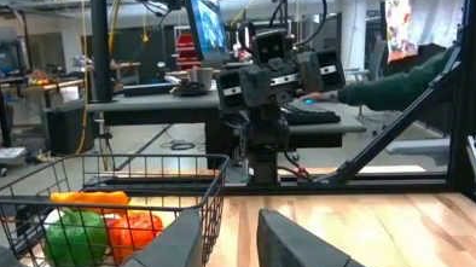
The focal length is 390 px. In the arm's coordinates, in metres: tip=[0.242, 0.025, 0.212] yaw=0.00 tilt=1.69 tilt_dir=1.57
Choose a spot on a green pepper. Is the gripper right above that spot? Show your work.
Green pepper: pixel (74, 245)
Where the gripper would land: below the picture
Gap right in the picture ≈ -0.176 m
Gap up in the picture ≈ 0.357 m
Picture right, in the arm's axes = (cos(yaw), sin(yaw)) = (cos(0.00), sin(0.00)) = (1.000, 0.000)
Picture up, in the arm's axes = (-sin(yaw), cos(yaw)) = (0.000, 1.000)
Move = gap right · picture right + gap up · picture up = -0.176 · (1.000, 0.000) + 0.357 · (0.000, 1.000) = (-0.176, 0.357) m
Goal = tip + move = (0.242, 0.025) + (-0.176, 0.357) = (0.066, 0.382) m
Length of the move = √((-0.176)² + 0.357²) = 0.398 m
Lined up (within 0.02 m)? 0.398 ≥ 0.02, so no
